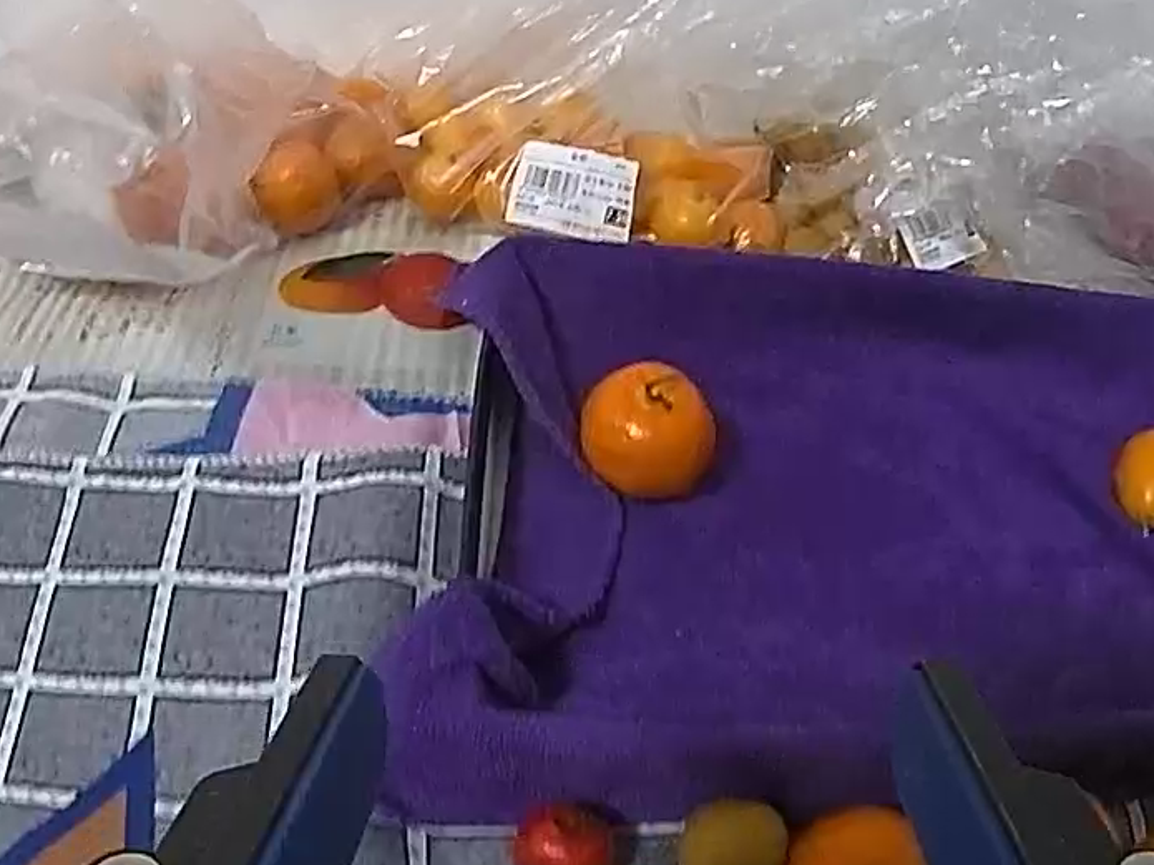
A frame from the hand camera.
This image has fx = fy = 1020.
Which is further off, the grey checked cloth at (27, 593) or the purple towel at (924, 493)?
purple towel
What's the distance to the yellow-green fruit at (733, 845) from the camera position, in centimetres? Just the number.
23.3
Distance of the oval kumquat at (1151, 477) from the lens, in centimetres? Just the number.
33.8
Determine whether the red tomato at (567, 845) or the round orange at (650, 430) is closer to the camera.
red tomato
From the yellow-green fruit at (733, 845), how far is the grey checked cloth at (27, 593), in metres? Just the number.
0.225
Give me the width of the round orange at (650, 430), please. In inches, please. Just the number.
1.7
